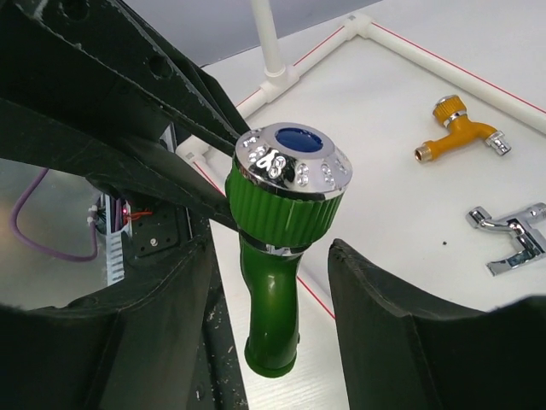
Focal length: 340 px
**Does the silver faucet at (530,243) miss out on being the more distant of it and the green faucet at (288,178) from the lens?
(A) no
(B) yes**
(A)

**To look directly at the silver faucet at (530,243), should a person facing the camera head-on turn right or left?
(A) left
(B) right**
(A)

**Adding atmospheric haze in post, where far objects fade toward gray, which of the silver faucet at (530,243) or the green faucet at (288,178) would keep more of its original color?
(A) the green faucet
(B) the silver faucet**
(A)

**Nudge the green faucet at (288,178) a little leftward in the picture: are the orange-gold faucet at (450,110) and the green faucet at (288,178) then closer together or further apart?
(A) further apart
(B) closer together**
(A)

**Splitting the image with a vertical line between the orange-gold faucet at (450,110) and the green faucet at (288,178), is the orange-gold faucet at (450,110) in the right or left part?
(A) right
(B) left**
(A)

